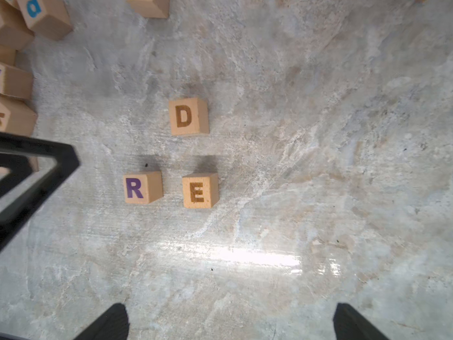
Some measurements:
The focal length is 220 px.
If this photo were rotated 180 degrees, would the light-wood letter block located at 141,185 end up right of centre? yes
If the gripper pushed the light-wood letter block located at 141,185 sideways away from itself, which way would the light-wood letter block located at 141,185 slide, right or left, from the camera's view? left
